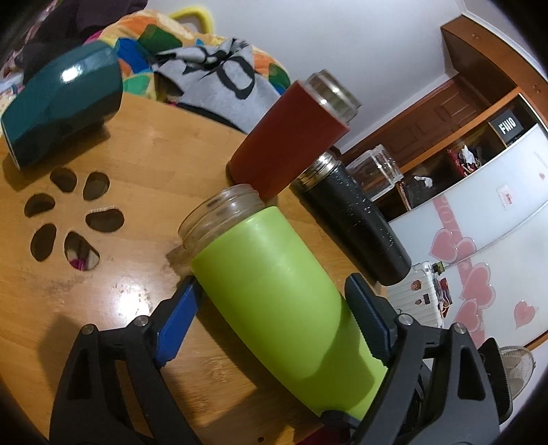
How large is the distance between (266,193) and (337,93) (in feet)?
0.363

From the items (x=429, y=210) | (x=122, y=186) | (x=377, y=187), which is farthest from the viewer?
(x=429, y=210)

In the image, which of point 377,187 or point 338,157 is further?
point 338,157

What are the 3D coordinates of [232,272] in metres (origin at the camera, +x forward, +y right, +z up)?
(0.094, -0.019, -0.024)

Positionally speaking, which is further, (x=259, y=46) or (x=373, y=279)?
(x=259, y=46)

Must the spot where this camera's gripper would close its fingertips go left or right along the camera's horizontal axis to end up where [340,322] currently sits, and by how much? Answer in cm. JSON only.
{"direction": "right", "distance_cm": 3.4}

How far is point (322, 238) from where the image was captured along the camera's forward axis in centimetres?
24.8

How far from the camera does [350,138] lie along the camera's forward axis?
7.691 ft

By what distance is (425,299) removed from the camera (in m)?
0.710

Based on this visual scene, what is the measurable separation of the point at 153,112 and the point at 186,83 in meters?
0.204

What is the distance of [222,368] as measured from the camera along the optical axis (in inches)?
3.99

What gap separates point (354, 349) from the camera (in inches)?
3.53

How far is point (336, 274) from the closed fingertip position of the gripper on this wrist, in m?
0.127

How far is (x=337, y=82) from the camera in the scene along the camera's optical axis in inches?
5.03

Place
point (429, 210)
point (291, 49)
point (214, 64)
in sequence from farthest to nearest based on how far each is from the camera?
point (291, 49), point (429, 210), point (214, 64)

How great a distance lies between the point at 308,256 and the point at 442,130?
7.888 feet

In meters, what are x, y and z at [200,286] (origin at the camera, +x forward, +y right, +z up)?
(0.112, -0.043, -0.038)

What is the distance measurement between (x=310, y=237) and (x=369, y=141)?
8.015 feet

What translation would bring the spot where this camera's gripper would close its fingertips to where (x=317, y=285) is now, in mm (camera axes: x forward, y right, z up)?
(-30, 22, 2)

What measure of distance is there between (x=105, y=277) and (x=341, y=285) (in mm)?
227

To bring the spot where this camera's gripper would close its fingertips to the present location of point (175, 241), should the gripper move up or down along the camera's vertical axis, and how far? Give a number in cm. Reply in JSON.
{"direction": "up", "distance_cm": 2.1}

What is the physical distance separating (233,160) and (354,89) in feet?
6.887

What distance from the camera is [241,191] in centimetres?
10.6

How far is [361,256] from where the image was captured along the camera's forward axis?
0.272 m

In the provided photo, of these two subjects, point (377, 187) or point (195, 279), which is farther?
point (377, 187)

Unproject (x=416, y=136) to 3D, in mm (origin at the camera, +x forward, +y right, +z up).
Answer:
(1740, 1511, 901)

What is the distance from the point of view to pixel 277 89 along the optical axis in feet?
2.197
